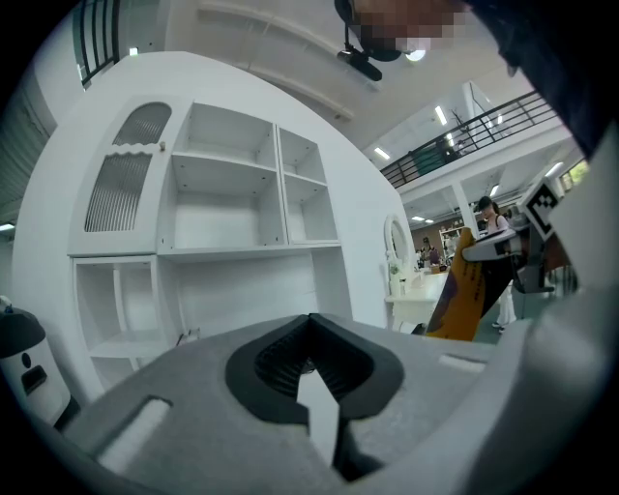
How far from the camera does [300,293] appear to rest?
0.798m

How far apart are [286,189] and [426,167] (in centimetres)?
437.2

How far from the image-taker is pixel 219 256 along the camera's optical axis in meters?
0.466

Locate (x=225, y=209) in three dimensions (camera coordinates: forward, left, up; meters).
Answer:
(0.624, 0.398, 0.169)

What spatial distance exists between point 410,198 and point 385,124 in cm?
241.2

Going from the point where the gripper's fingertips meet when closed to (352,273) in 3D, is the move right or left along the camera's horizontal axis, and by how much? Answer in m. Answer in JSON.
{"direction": "right", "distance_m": 0.302}

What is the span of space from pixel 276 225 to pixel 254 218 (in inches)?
8.34

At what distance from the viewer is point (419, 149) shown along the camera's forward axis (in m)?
3.094

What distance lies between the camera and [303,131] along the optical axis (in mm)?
1079

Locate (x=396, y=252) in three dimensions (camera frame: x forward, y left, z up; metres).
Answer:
(1.608, -1.035, -0.096)

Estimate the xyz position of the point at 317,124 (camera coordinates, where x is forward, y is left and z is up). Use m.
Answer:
(1.254, -0.079, 1.251)

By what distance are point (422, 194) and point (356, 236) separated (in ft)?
11.423

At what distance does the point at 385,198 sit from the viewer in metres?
1.734

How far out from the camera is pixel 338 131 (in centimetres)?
146.5

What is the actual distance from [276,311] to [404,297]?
3.674 feet

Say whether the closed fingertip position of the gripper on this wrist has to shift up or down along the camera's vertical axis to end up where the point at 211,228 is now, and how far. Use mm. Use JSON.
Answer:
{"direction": "up", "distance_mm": 125}

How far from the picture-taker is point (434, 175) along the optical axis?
2.726m

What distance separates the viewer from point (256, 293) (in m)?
0.666

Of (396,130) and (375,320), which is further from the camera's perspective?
(396,130)

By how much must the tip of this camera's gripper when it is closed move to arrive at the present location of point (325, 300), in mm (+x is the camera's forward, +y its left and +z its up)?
(689, -80, -263)

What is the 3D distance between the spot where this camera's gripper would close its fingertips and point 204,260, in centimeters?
58.6

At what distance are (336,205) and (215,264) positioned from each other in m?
0.888

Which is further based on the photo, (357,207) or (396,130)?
(396,130)

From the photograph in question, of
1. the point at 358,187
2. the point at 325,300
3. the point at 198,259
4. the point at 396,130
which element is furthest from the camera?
the point at 396,130

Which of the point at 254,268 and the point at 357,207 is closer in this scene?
the point at 254,268

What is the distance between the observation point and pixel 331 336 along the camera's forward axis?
81 millimetres

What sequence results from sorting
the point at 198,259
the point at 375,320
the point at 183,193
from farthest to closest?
the point at 375,320, the point at 183,193, the point at 198,259
